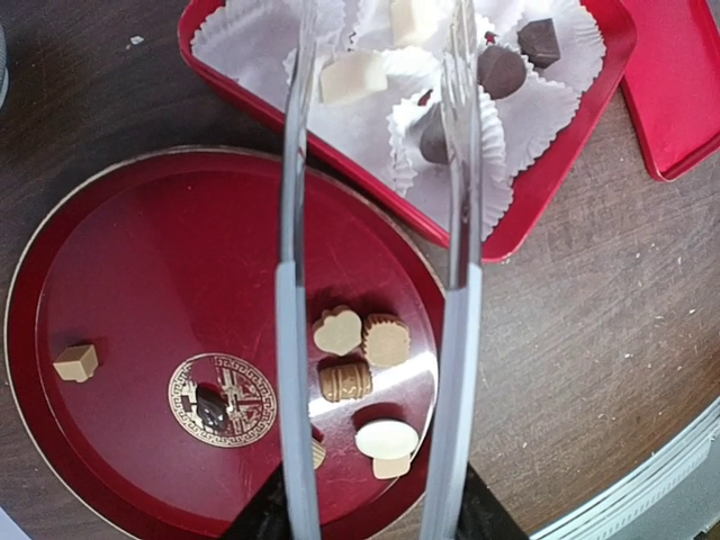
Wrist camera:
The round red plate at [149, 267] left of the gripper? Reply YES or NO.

YES.

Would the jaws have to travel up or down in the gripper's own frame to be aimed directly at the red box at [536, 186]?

Up.

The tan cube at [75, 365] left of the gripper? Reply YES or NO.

YES.

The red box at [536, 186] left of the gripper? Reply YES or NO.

NO.

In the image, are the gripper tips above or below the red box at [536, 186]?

Below.

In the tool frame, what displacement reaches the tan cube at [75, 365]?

176 mm to the left / 31 mm down / 74 mm forward.

